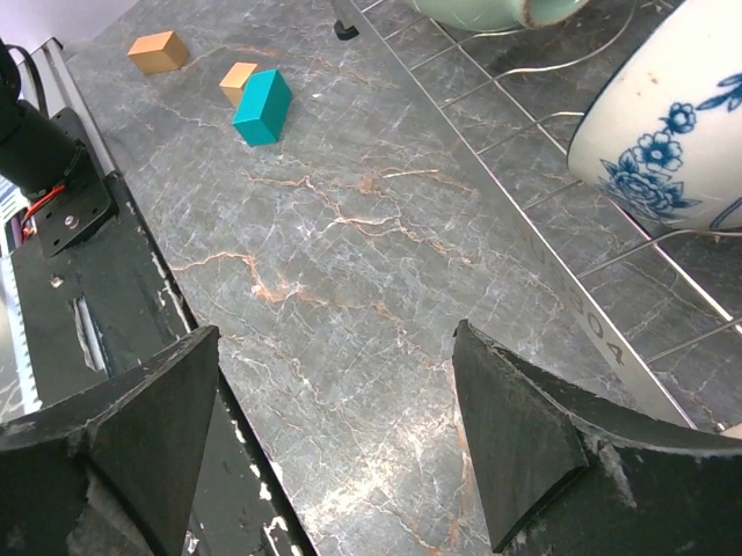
TCP lateral offset to the blue-flowered bowl at (703, 141) (millimetres)	92 right
axial distance tip to the blue-flowered bowl at (703, 141) (millimetres)	24
